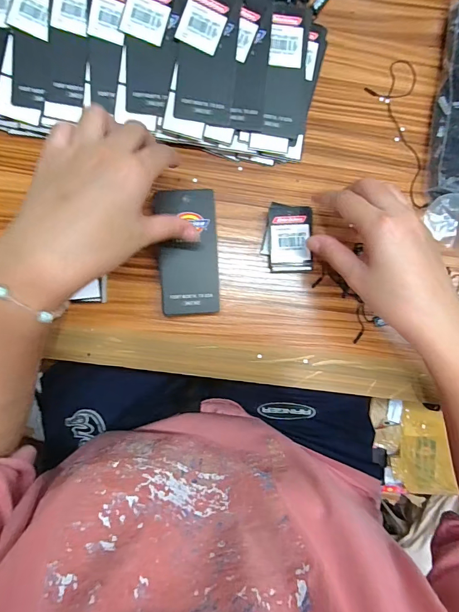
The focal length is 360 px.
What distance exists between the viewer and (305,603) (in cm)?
19.5

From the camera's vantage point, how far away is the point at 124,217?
23.0cm

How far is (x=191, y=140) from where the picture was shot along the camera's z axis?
325 mm

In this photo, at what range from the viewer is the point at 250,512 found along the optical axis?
0.252 metres

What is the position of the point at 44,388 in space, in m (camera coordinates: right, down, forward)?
(-0.234, 0.105, 0.473)

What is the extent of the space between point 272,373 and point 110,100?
11.01 inches

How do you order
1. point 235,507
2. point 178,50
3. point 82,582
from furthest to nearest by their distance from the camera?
point 178,50 > point 235,507 > point 82,582

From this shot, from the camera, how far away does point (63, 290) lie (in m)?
0.218

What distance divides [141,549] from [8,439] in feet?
0.506

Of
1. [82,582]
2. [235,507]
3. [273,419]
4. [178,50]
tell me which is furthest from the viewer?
[273,419]

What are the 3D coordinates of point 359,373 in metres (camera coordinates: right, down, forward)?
(0.124, 0.065, 0.341)

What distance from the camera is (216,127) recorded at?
319 millimetres

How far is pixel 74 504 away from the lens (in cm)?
22.6

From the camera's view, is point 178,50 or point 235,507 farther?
point 178,50

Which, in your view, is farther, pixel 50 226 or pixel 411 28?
pixel 411 28

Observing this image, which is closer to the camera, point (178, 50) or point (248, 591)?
point (248, 591)

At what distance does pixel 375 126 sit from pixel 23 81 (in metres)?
0.313

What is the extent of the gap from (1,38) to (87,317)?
0.238m

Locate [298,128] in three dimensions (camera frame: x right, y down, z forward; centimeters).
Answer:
(6.4, -16.2, 32.7)

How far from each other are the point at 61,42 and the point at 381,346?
38.4 cm

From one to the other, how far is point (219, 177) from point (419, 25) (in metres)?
0.243

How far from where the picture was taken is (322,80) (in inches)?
13.38

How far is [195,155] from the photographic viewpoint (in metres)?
0.338
